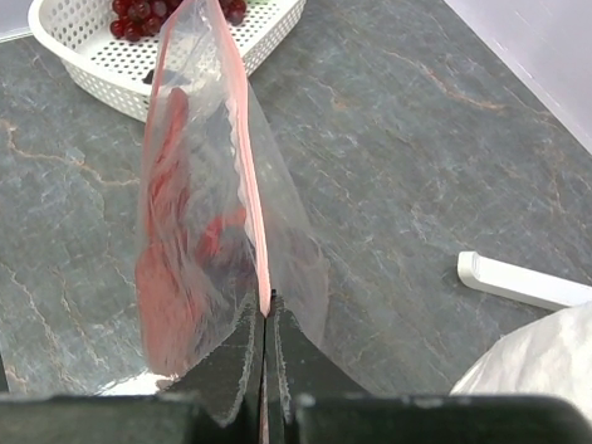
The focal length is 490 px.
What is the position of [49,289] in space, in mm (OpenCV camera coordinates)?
(-234, 65, 453)

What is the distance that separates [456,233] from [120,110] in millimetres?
405

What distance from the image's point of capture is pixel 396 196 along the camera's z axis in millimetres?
562

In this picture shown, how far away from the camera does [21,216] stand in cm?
48.9

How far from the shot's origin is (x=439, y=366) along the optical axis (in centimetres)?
46.4

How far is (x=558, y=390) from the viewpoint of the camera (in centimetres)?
19.0

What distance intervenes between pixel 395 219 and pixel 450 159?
0.393ft

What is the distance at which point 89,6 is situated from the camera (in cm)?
60.1

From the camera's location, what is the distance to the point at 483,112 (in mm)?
651

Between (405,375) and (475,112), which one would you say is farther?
(475,112)

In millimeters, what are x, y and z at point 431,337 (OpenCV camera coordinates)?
(131, 112, 478)

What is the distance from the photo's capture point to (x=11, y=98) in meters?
0.569

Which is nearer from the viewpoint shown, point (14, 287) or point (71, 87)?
point (14, 287)

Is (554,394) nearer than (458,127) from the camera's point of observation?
Yes

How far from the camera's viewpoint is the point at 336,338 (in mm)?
465

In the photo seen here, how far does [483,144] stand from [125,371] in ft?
1.605

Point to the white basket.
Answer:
[74,44]

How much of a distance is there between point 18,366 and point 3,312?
0.056 metres
